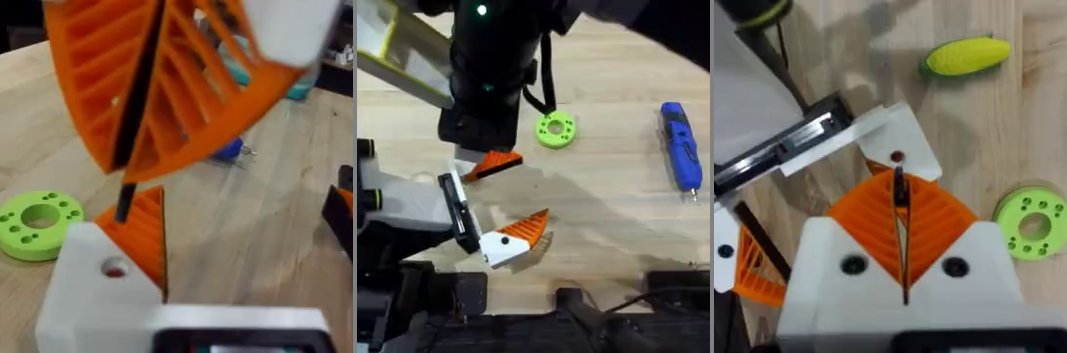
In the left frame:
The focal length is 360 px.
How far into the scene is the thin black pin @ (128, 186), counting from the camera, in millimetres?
Maybe 135 millimetres.
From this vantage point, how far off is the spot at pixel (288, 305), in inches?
Roughly 13.8 inches.
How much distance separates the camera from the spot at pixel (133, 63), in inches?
Its depth is about 4.7 inches.
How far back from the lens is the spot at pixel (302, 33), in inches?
Around 3.7 inches.
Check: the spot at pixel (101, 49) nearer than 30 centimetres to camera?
yes
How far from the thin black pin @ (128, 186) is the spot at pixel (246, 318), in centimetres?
The distance is about 6.2 centimetres.
